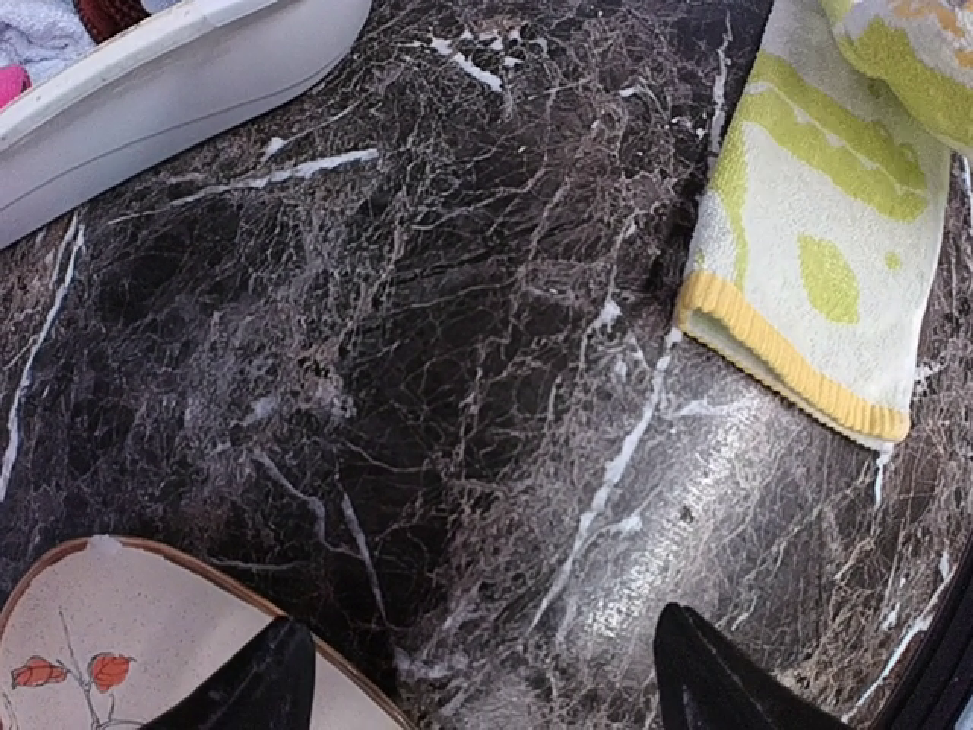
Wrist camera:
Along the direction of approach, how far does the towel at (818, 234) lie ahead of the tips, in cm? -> 11.4 centimetres
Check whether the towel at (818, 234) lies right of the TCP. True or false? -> True
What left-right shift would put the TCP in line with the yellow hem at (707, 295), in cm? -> 7.1 centimetres to the right
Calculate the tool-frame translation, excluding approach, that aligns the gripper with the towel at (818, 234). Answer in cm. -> 13.2 centimetres to the right, then 6.5 centimetres up
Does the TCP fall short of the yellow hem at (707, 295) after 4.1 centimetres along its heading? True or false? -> True
